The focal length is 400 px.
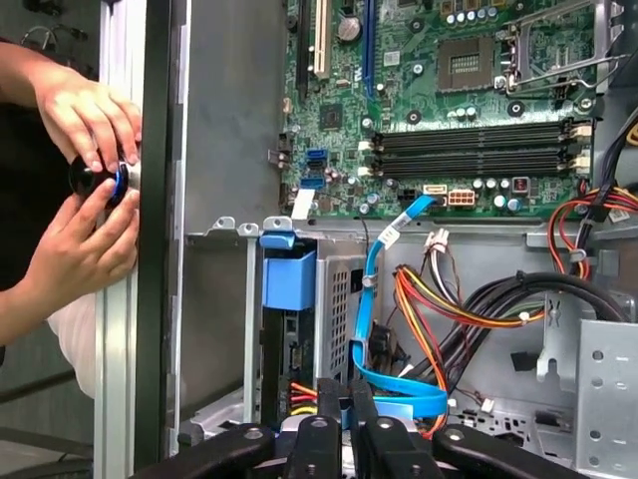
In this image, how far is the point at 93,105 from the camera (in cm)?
42.0

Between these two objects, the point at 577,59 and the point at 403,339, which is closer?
the point at 577,59

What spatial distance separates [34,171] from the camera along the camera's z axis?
57.0 cm

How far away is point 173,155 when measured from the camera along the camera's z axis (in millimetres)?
221

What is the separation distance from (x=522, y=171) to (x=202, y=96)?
0.763 feet

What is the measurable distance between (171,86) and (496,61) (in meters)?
0.233

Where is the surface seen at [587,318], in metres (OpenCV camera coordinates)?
(0.162, 0.045, 0.235)

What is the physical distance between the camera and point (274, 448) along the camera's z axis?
0.346 ft

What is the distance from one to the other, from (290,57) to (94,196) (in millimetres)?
256

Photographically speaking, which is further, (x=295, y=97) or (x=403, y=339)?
(x=295, y=97)

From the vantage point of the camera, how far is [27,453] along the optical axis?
0.701 metres

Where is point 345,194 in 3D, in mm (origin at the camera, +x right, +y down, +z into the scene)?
(23, -44, 341)

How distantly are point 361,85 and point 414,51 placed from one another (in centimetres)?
4.9

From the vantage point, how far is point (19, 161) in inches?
21.75

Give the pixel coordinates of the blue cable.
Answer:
(366,301)

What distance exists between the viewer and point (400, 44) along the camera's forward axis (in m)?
0.323

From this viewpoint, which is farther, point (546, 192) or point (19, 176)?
point (19, 176)

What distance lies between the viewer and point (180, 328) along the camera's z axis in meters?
0.221
